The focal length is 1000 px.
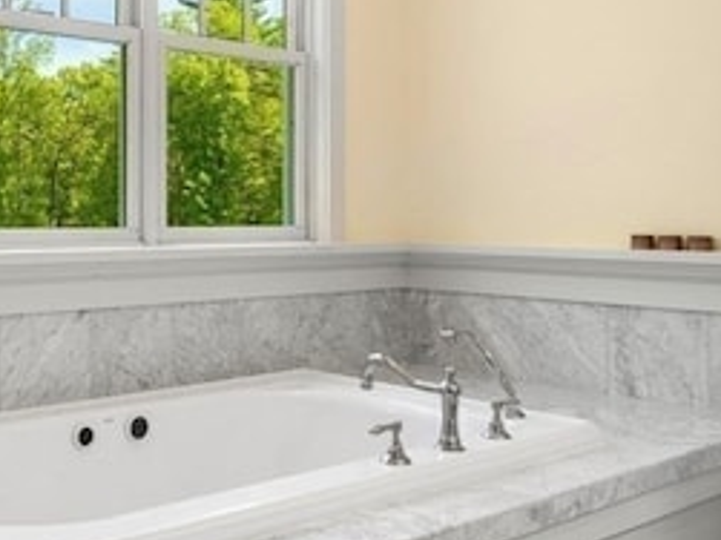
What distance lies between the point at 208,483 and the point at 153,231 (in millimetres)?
764

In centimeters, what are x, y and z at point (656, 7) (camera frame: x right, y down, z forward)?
(84, -78, 316)

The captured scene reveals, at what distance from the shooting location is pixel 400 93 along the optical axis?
12.3 feet

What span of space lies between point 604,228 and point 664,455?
96 centimetres

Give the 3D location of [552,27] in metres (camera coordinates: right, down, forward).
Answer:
(0.60, -0.78, 3.38)

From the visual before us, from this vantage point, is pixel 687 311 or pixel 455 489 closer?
pixel 455 489

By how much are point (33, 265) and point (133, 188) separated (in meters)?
0.50

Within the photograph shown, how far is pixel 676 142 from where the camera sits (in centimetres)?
314

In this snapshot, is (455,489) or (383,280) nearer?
(455,489)

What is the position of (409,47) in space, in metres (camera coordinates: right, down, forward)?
(0.16, -0.81, 3.74)

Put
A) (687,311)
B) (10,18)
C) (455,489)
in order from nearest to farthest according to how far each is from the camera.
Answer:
(455,489)
(10,18)
(687,311)

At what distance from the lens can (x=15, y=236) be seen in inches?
103

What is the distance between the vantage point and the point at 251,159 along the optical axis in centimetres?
337

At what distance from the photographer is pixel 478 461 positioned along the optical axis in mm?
2189

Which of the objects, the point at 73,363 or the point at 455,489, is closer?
the point at 455,489

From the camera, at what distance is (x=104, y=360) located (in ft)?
9.02

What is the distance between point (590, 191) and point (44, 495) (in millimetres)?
1918

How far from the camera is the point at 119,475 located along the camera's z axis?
2.54 metres

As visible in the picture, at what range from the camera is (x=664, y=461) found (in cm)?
249

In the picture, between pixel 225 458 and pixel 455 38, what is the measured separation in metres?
1.72

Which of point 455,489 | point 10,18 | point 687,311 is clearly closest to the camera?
point 455,489

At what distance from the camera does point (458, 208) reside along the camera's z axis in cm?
365

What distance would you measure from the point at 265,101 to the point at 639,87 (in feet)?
3.78
